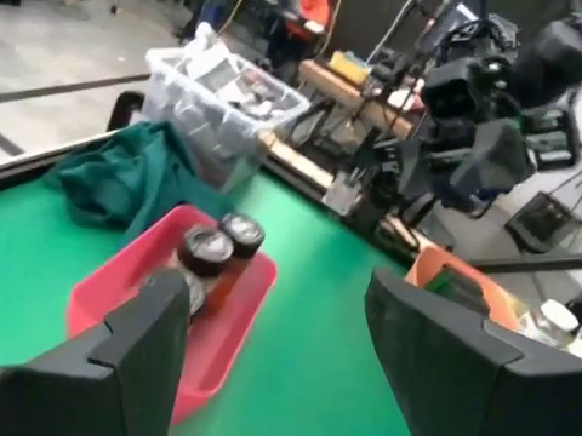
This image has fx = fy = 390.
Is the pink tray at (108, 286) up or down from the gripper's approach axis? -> Down
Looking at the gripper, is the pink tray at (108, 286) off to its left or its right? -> Left
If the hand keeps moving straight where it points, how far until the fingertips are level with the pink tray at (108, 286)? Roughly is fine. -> 20 centimetres
